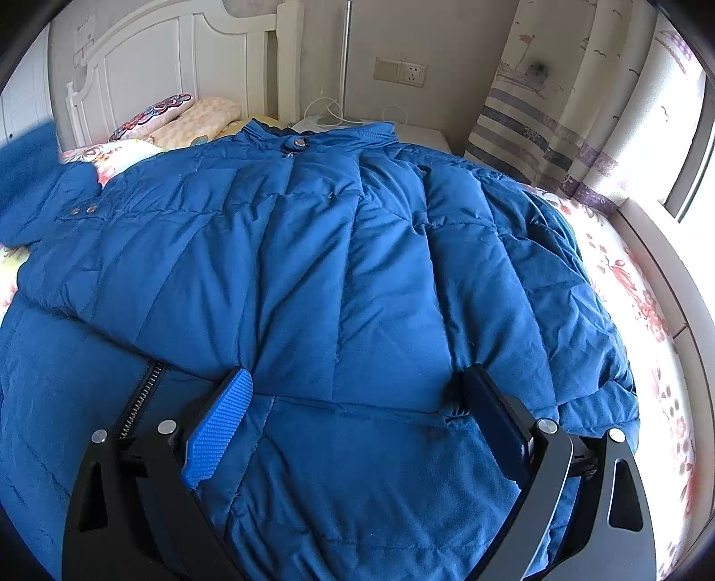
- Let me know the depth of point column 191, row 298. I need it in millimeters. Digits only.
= 116
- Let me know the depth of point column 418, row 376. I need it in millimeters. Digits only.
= 106
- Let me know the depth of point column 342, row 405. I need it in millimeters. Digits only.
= 100
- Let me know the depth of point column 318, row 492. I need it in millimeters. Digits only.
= 78
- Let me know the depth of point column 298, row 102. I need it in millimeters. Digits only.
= 815
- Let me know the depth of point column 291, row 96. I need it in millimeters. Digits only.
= 783
